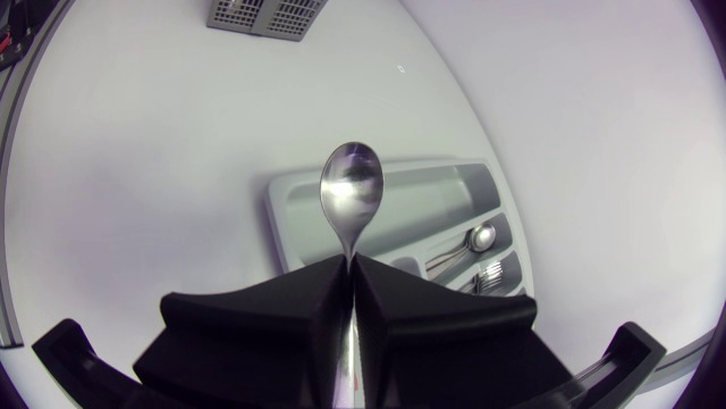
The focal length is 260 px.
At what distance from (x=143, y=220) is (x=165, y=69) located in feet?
0.54

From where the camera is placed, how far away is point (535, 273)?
0.54m

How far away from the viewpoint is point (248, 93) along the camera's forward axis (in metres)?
0.25

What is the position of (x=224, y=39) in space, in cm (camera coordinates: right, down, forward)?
(-16.2, -19.2, 25.4)

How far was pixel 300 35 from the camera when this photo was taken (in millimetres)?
311

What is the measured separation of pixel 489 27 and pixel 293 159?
65.6 centimetres

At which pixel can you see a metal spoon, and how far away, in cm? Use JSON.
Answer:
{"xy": [348, 194], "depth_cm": 10.6}

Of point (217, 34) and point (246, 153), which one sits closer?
point (246, 153)

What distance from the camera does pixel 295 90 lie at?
0.29m

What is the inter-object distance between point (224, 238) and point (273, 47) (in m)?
0.26

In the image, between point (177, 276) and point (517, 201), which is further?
point (517, 201)

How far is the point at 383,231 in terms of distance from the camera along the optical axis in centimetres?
28.3

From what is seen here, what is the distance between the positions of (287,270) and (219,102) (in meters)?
0.18

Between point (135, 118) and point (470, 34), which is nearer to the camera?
point (135, 118)

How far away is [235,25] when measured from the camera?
25.6cm

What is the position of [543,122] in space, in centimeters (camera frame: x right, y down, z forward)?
(46.4, -16.9, 48.4)

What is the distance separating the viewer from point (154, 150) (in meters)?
0.17

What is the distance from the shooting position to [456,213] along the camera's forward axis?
1.243 feet
